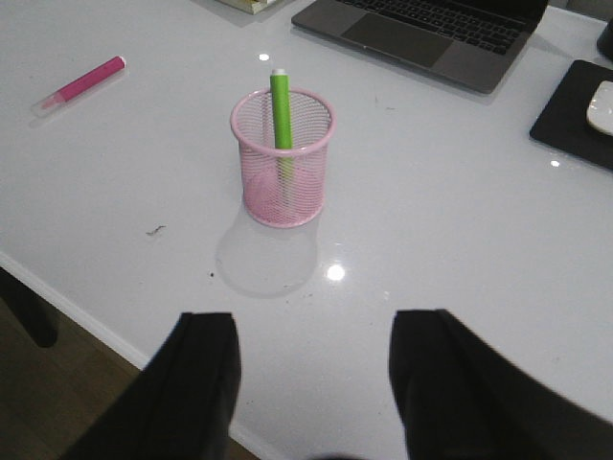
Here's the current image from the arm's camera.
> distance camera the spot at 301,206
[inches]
17.0 in
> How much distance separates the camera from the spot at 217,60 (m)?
0.630 m
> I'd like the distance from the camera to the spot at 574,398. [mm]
354 mm
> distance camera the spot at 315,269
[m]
0.420 m
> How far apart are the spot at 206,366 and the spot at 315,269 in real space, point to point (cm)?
33.1 cm
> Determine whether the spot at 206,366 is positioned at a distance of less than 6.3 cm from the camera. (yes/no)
no
